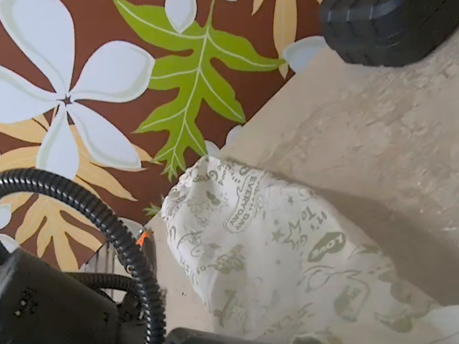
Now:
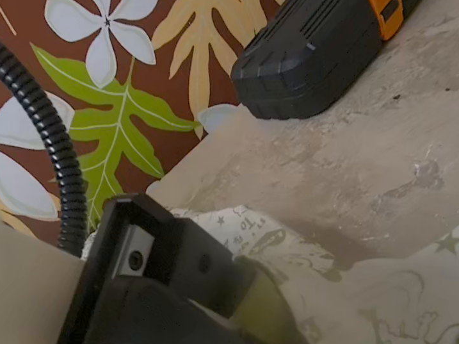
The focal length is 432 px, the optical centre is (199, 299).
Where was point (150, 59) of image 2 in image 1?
out of view
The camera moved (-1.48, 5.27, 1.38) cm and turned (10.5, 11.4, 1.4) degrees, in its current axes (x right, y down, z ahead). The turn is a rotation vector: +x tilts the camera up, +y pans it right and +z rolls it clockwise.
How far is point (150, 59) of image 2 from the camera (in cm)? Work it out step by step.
Same point in image 1: out of view, so can't triangulate
Estimated depth ≈ 60.8 cm
